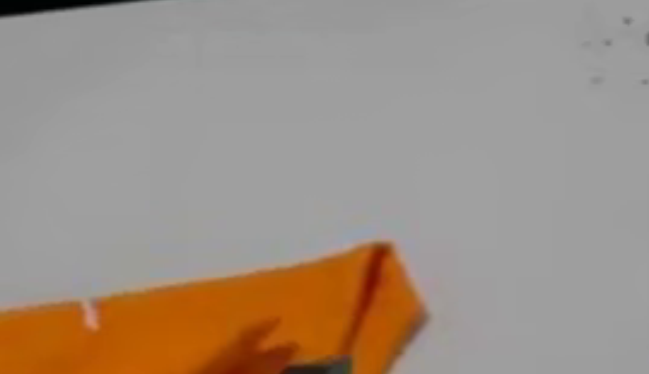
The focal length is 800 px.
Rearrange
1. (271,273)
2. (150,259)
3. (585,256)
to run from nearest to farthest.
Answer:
(585,256) < (271,273) < (150,259)

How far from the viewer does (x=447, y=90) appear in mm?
510

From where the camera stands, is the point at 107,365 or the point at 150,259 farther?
the point at 150,259

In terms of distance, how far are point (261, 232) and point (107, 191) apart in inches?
4.84

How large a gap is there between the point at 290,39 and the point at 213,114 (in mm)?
100

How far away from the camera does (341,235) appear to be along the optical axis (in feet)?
1.396

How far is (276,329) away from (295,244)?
0.207 feet

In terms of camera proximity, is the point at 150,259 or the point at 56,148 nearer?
the point at 150,259

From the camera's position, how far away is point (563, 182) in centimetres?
41.1

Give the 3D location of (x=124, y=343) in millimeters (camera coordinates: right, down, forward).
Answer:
(-92, 74, 397)

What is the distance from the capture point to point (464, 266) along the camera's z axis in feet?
1.256

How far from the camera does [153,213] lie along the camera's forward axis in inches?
19.15

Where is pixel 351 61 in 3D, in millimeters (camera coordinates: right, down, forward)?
(20, -88, 569)

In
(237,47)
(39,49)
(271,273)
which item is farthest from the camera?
(39,49)

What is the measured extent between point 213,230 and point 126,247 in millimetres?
49

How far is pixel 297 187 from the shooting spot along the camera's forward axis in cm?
47.1

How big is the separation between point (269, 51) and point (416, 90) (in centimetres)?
14.1

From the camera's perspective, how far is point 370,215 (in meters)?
0.432

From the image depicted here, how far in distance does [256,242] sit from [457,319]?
12.9 cm

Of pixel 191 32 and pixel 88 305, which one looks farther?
pixel 191 32

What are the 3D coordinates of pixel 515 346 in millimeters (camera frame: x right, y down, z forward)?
(83, 69, 338)

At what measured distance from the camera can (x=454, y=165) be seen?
1.465ft

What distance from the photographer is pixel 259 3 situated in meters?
0.685
